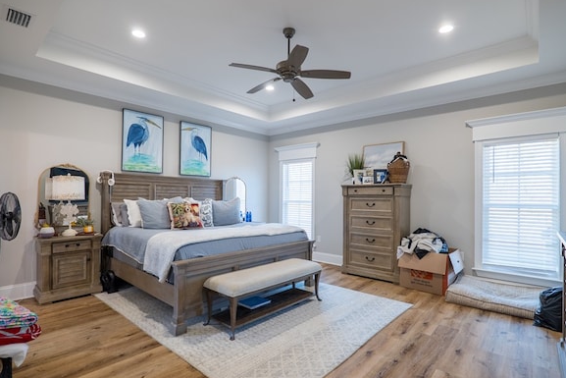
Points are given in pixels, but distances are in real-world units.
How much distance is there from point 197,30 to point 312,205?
3.57 meters

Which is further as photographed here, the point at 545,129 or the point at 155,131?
the point at 155,131

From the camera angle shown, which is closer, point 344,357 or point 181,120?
point 344,357

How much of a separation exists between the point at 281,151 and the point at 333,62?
2659 mm

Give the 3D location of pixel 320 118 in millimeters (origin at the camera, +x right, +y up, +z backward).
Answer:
(680, 1284, -5469)

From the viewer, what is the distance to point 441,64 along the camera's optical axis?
3839mm

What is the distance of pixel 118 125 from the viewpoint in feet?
14.1

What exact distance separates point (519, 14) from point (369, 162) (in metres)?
2.58

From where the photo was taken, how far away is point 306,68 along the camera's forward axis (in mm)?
4060

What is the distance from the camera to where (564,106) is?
3459 millimetres

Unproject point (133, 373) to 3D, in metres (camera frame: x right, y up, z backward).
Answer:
(-1.03, -1.28, -2.03)

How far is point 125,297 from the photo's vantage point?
11.6 ft

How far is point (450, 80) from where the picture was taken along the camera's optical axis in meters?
3.78

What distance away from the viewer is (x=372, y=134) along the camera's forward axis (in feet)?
16.5

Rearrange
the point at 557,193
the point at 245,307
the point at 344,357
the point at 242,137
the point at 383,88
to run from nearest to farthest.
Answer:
the point at 344,357 < the point at 245,307 < the point at 557,193 < the point at 383,88 < the point at 242,137

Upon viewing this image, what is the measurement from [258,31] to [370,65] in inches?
64.3

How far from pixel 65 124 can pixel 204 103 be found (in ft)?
6.19

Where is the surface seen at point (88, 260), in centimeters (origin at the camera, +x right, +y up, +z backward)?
(-237, -88, -361)

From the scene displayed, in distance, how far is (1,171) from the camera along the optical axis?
3.37 metres

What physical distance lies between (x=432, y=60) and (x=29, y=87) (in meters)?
4.95

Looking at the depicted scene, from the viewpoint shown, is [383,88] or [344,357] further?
[383,88]

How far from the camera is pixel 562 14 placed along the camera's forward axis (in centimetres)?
236

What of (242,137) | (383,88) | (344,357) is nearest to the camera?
(344,357)
